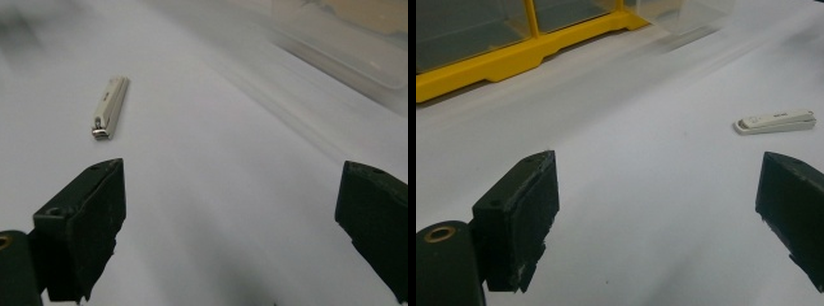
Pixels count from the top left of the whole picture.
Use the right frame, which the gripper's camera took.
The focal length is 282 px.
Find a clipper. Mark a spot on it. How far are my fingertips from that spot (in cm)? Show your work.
Where the fingertips would meet: at (658, 166), depth: about 11.2 cm
Clipper: at (775, 122), depth: about 24.0 cm
Forward = object depth - fingertip depth = 24.0 - 11.2 = 12.8 cm
Right of the fingertips: about 11.3 cm
Down from the fingertips: about -3.0 cm
Total distance = sqrt(forward^2 + right^2 + down^2) = sqrt(12.8^2 + 11.3^2 + (-3.0)^2) = 17.3 cm
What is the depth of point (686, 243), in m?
0.172
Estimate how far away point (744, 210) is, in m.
0.190
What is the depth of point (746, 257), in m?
0.167
